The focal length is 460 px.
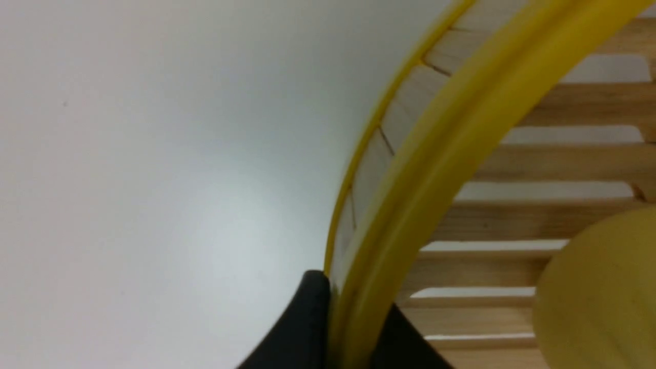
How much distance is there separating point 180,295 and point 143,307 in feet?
0.071

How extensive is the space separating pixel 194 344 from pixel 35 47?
7.17 inches

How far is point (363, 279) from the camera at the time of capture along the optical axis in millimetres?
78

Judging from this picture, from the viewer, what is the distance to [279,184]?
259mm

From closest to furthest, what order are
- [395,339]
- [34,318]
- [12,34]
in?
[395,339] < [12,34] < [34,318]

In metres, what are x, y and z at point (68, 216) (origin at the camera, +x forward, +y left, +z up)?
(0.255, 0.144, -0.014)

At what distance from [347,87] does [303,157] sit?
0.045m

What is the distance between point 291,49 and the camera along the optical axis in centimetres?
24.8

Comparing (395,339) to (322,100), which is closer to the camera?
(395,339)

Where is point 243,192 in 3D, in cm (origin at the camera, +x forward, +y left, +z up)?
(25.9, 4.8, -0.1)

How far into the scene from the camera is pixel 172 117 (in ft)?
0.821

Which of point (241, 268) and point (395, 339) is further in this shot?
point (241, 268)

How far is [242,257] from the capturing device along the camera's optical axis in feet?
0.865

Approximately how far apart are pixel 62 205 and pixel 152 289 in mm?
67

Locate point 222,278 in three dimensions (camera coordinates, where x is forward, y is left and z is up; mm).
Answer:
(265, 62, -50)

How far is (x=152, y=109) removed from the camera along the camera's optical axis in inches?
9.80

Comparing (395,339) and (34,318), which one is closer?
(395,339)

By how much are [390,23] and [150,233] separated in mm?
175

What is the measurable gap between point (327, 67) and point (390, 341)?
19.3cm

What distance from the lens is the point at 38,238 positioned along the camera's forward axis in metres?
0.256

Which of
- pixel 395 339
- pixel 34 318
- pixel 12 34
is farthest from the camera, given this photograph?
pixel 34 318

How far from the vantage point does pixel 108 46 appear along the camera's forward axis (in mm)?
243

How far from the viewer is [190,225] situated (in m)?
0.259
